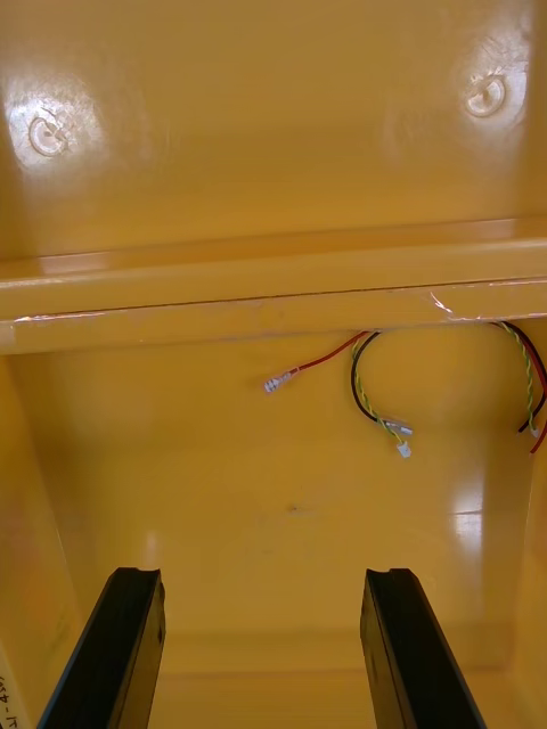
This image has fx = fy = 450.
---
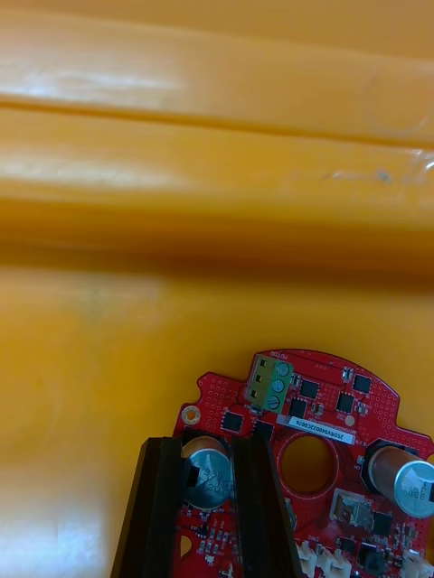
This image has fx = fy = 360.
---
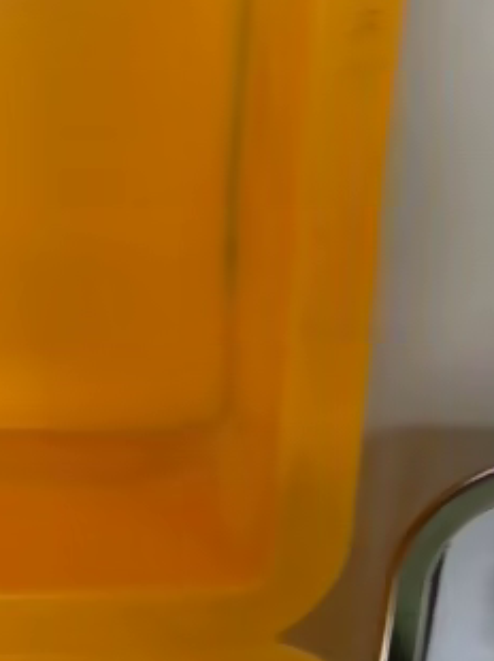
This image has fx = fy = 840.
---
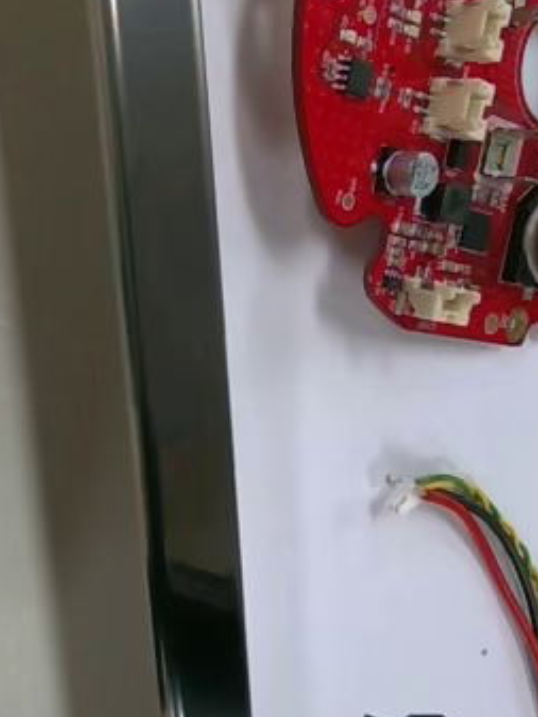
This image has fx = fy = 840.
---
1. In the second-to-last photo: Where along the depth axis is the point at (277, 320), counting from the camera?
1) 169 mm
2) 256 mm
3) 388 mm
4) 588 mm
1
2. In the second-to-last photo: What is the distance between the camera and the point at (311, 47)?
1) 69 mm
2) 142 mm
2
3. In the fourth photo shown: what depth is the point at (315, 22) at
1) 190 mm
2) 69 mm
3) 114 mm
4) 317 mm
3
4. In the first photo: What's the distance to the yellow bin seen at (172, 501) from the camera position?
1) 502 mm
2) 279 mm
2
